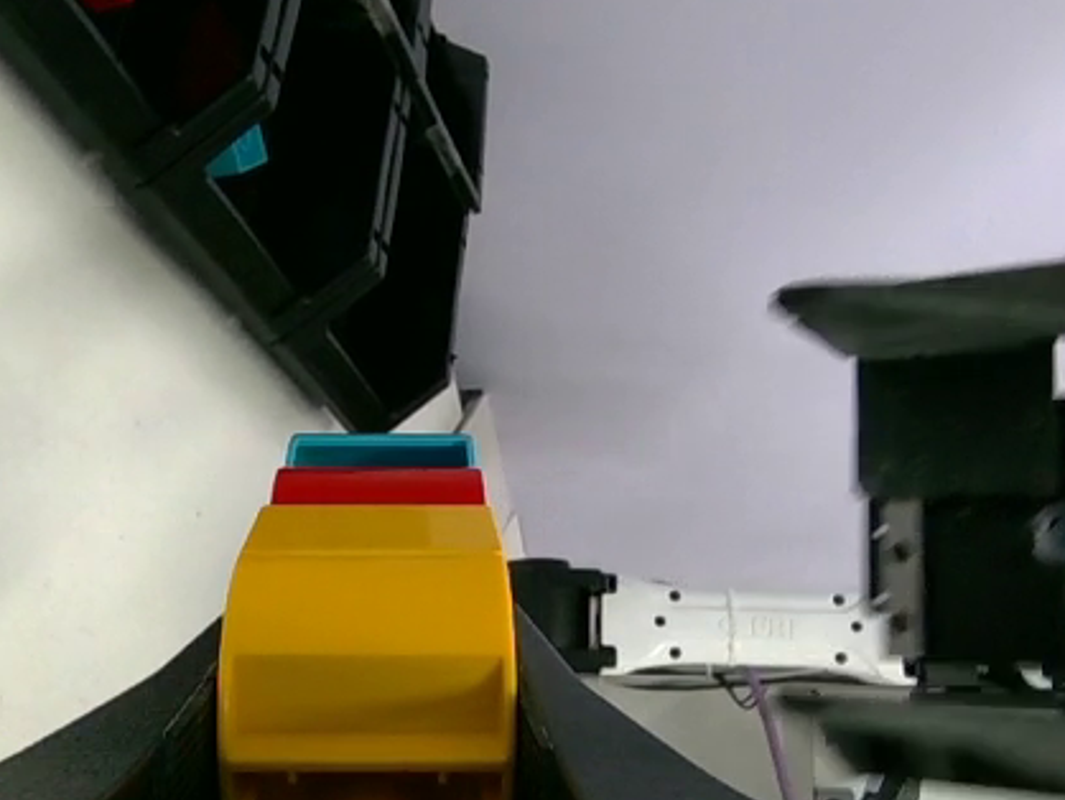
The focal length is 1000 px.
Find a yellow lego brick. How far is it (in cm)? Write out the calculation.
Location: (365, 676)
Opposite edges: (222, 769), (510, 769)
Size in the image = 510 − 222 = 288 px
Actual size ≈ 3.0 cm
Distance from the camera = focal length × actual size ÷ size in the image = 1000 × 3.0 ÷ 288 = 10.4 cm
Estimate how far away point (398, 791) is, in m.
0.108
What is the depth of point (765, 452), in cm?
86.6
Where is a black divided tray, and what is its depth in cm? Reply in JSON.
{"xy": [276, 19], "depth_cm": 42.5}
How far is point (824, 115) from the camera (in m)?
0.710
